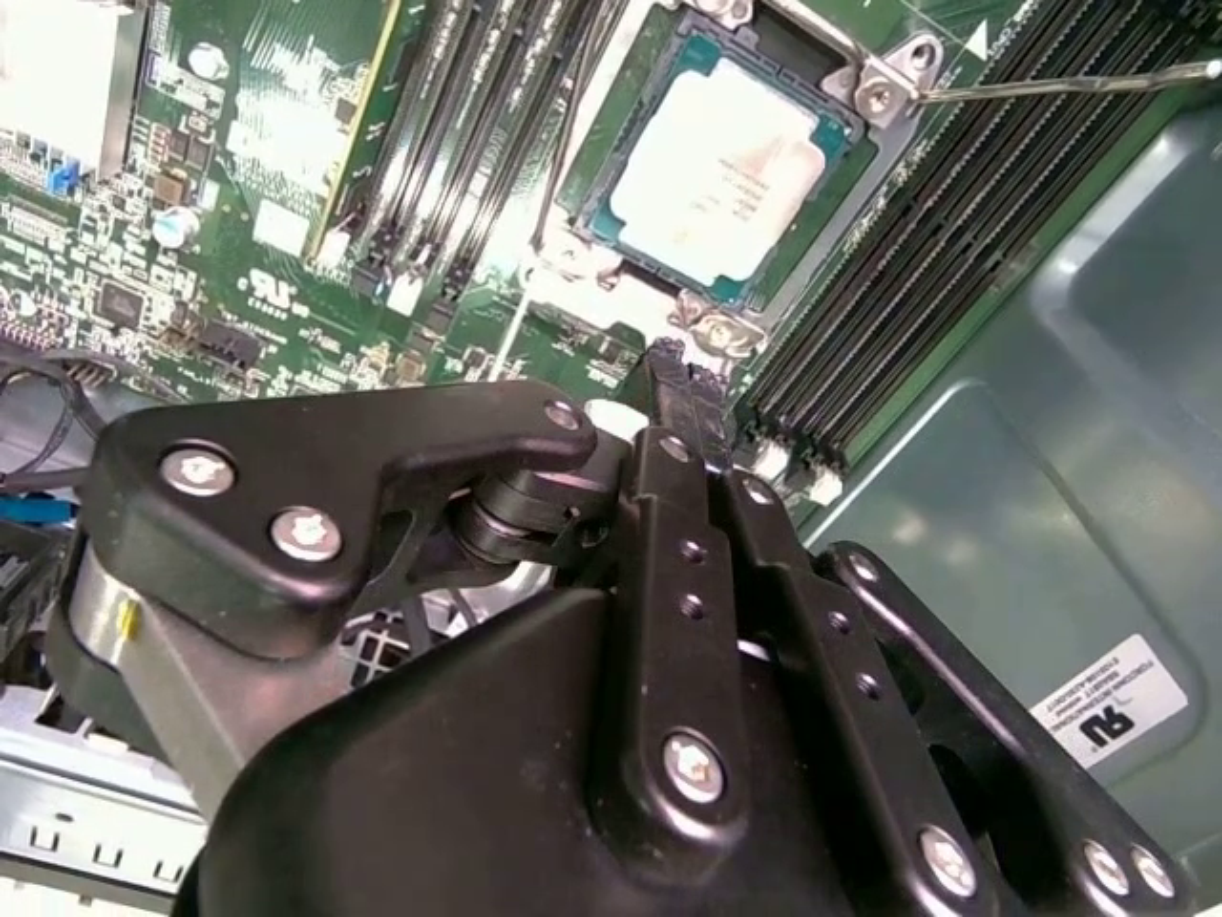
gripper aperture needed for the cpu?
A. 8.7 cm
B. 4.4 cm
B.
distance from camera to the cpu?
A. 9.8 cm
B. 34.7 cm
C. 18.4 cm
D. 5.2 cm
C.
